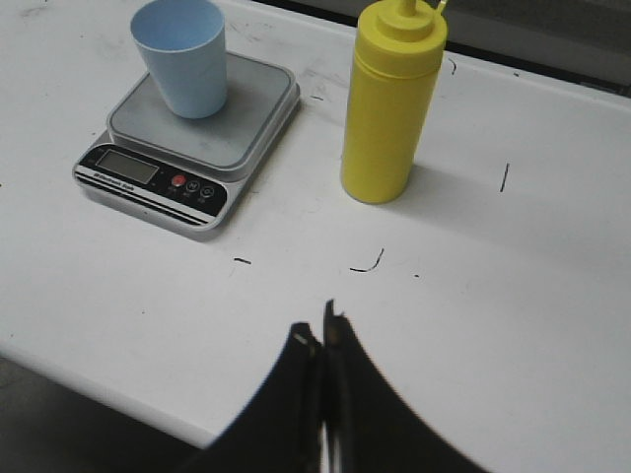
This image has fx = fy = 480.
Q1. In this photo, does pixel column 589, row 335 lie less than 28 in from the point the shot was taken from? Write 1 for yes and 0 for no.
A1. 1

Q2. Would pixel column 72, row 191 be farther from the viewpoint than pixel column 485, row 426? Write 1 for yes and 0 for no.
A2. 1

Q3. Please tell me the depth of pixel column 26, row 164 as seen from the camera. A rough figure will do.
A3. 18 in

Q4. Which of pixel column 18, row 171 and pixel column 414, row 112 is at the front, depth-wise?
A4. Pixel column 414, row 112

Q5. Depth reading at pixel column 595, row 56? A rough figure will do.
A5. 20 in

